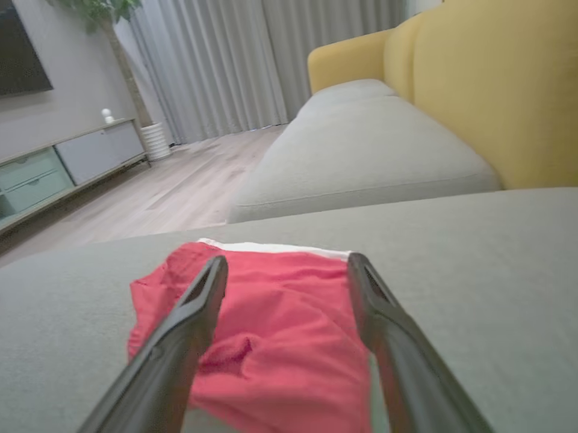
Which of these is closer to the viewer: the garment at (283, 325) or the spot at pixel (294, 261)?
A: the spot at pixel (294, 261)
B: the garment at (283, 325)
B
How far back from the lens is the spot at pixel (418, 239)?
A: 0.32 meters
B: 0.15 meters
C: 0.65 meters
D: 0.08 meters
A
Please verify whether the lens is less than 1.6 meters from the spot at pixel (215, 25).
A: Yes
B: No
B
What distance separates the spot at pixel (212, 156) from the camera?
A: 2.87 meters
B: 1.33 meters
A
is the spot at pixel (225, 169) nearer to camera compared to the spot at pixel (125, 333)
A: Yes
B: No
B
